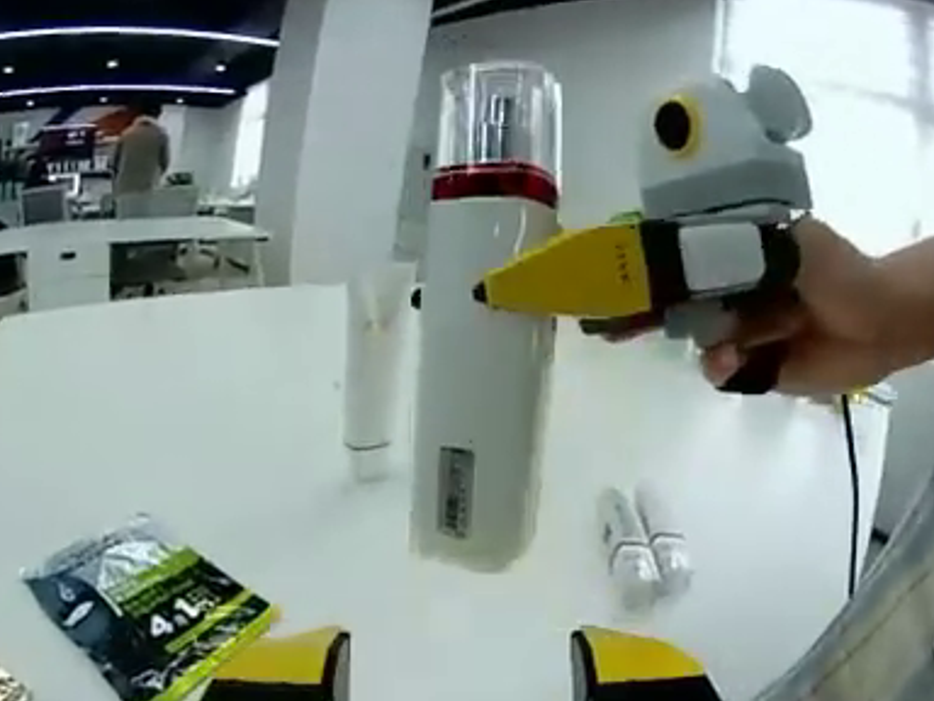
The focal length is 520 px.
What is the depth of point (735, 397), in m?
0.841
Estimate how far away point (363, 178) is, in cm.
276.4
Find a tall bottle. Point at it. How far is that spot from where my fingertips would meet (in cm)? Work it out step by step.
Where the fingertips would meet: pixel (443, 595), depth: about 12.4 cm
Tall bottle: pixel (487, 359), depth: about 14.5 cm
Forward = object depth - fingertip depth = 14.5 - 12.4 = 2.1 cm
Right of the fingertips: about 1.2 cm
Down from the fingertips: about -6.1 cm
Total distance = sqrt(forward^2 + right^2 + down^2) = sqrt(2.1^2 + 1.2^2 + (-6.1)^2) = 6.6 cm
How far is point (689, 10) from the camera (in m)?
2.050
